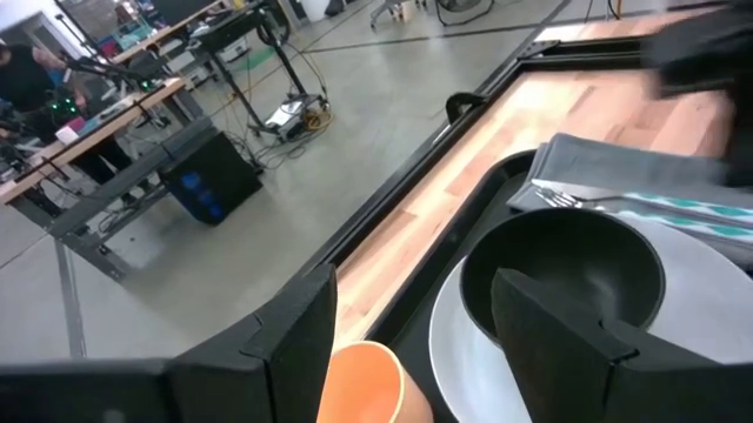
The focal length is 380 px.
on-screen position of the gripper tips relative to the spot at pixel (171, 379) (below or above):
Above.
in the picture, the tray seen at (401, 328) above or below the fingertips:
Below.
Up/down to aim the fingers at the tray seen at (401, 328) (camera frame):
Down.
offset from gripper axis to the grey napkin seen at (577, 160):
Right 22.8 cm, down 3.9 cm.
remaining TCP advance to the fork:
21.1 cm.
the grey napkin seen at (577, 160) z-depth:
46.0 cm.
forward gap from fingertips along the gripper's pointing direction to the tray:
25.6 cm.
